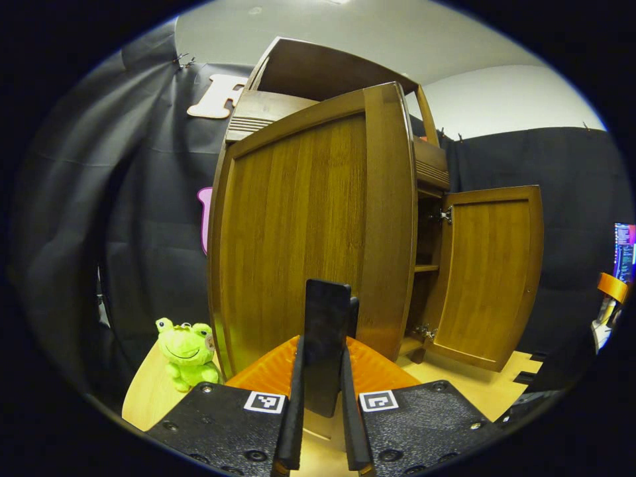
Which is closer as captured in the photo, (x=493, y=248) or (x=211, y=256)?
(x=211, y=256)

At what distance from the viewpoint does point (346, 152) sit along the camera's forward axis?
0.156 m

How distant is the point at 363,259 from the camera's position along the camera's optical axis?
0.466 ft

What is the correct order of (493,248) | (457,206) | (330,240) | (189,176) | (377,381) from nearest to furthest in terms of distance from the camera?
(377,381) → (330,240) → (493,248) → (457,206) → (189,176)

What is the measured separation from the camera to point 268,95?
30.1 cm

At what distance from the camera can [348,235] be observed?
152 millimetres

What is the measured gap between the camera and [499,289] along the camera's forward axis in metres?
0.328

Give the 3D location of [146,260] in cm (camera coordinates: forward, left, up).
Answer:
(50.7, 54.4, -7.4)

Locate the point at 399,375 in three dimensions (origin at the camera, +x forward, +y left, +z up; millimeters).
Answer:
(75, -38, -73)

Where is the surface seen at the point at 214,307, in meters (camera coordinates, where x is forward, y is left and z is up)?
(0.282, 0.159, -0.119)

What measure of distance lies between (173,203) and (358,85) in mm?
801

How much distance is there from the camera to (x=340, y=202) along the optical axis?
0.158 metres

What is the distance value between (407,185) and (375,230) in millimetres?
39

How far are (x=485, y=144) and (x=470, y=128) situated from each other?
0.802 ft

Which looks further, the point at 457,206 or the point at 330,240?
the point at 457,206

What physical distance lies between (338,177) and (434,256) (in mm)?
473

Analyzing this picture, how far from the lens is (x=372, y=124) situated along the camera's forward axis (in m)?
0.134

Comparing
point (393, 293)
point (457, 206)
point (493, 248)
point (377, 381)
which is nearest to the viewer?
point (377, 381)

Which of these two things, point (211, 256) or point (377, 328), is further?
point (211, 256)

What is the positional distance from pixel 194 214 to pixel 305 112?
0.547 meters

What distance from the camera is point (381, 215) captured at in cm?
13.2

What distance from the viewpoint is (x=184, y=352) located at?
30.6 cm

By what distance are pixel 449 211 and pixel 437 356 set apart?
548 mm
